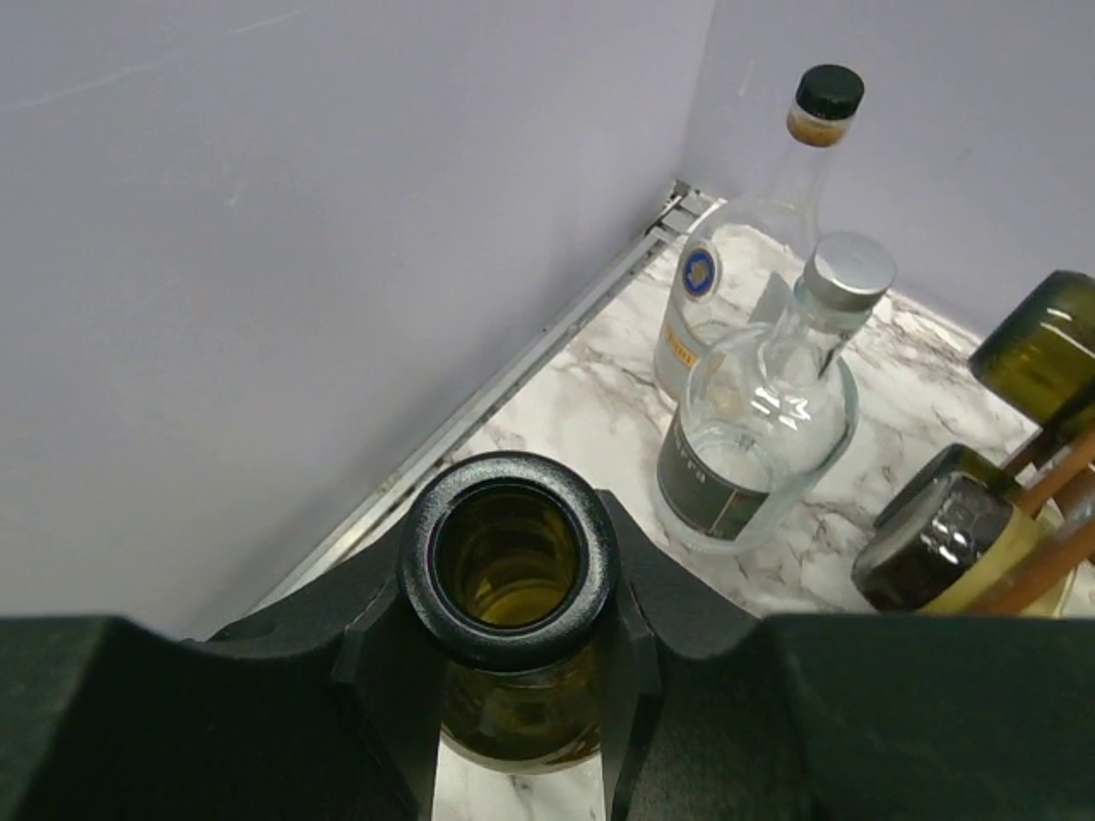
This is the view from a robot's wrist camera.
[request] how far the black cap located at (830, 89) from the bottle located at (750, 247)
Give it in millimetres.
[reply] ~94 mm
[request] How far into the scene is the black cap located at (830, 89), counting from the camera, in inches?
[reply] ~11.7 in
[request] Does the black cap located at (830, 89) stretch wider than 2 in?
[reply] nope
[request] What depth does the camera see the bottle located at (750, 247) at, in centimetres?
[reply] ~37.6 cm
